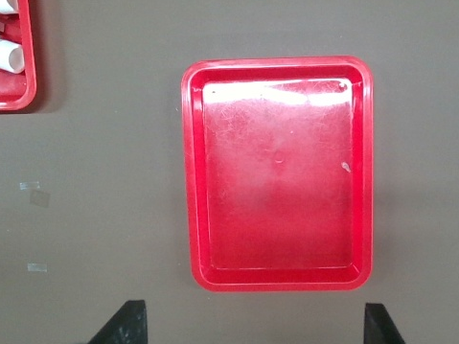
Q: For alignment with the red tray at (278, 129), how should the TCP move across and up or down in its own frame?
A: Right 0.6 centimetres / up 8.4 centimetres.
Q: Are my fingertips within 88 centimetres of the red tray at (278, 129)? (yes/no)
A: Yes.
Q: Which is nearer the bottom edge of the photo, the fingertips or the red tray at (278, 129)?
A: The fingertips.
